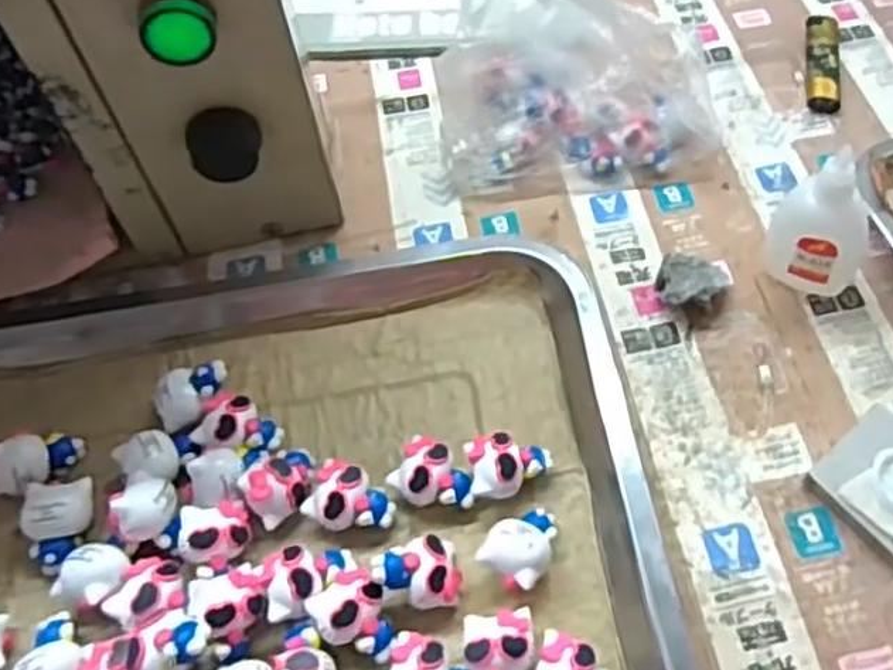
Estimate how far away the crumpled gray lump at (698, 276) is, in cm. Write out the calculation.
Endpoints: (655, 281), (732, 280)
Actual span ≈ 3.8 cm
Span in pixels = sqrt((732 - 655)^2 + (281 - 280)^2) = 77 px
Focal length ≈ 900 px
Distance = focal length * actual span / span in pixels = 900 * 3.8 / 77 = 44.4 cm
